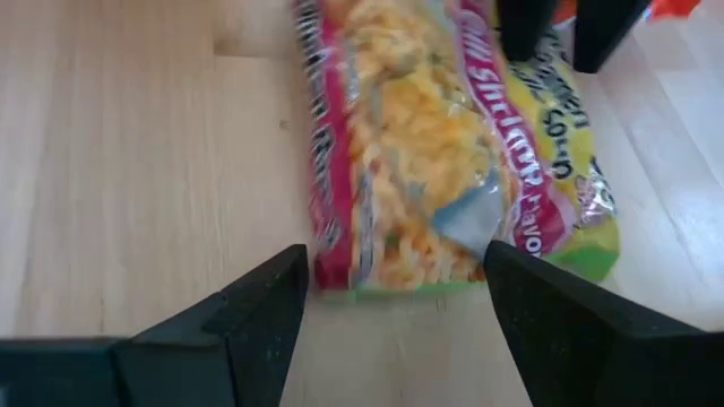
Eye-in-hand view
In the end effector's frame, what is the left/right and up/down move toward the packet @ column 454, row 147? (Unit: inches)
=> It's 0.6 inches right and 1.3 inches up.
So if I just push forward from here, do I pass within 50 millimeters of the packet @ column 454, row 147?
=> yes
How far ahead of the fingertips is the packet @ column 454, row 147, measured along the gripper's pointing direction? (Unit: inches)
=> Around 0.3 inches to go.
